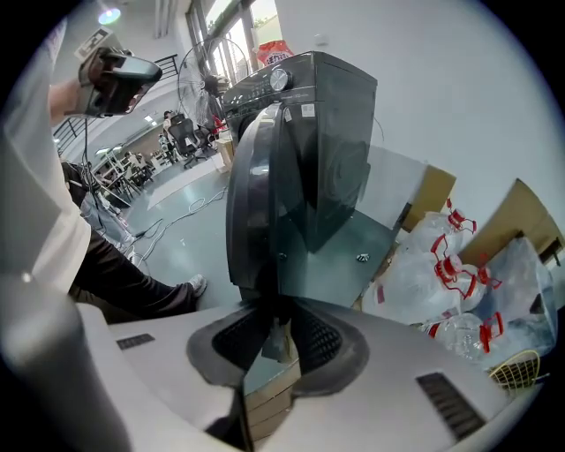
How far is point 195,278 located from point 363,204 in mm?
1231

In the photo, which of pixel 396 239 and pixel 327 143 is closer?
pixel 327 143

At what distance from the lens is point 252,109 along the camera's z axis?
37.4cm

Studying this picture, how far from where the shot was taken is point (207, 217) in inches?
46.31

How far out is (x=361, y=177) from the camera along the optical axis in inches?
26.64

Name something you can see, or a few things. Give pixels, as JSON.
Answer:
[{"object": "door", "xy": [264, 204]}]

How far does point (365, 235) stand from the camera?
0.786m

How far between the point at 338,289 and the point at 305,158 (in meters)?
0.610

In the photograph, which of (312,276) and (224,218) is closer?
(312,276)

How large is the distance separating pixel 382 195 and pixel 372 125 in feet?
1.364

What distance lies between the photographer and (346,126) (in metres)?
0.350

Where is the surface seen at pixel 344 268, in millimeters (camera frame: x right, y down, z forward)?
(341, 209, 677)

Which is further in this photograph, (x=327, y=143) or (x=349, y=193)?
(x=349, y=193)

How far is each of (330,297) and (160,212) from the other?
2197mm

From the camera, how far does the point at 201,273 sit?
0.803 m

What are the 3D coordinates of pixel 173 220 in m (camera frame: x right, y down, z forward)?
(-1.233, -0.118, 1.262)

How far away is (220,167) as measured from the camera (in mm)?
2035

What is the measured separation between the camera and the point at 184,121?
5.890ft
